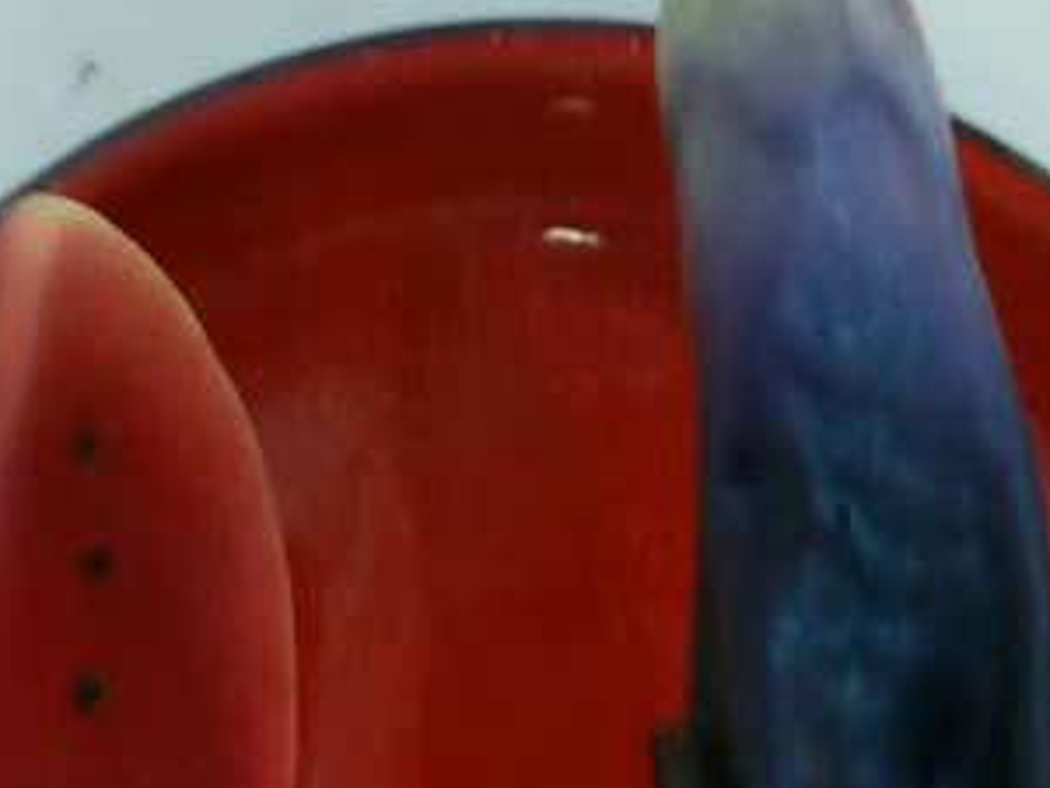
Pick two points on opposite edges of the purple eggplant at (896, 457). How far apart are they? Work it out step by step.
Real size ≈ 2.4 cm
Endpoints: (705, 471), (1030, 448)
Size in pixels = √((1030 - 705)² + (471 - 448)²) = 326 px
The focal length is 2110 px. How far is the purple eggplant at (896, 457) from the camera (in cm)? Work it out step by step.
Distance = focal length × real size / size in pixels = 2110 × 2.4 / 326 = 15.5 cm
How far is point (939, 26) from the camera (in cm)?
34.9
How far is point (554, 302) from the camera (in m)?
0.34
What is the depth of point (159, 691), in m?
0.28
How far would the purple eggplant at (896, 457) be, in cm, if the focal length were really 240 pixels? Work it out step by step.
Distance = focal length × real size / size in pixels = 240 × 2.4 / 326 = 1.8 cm
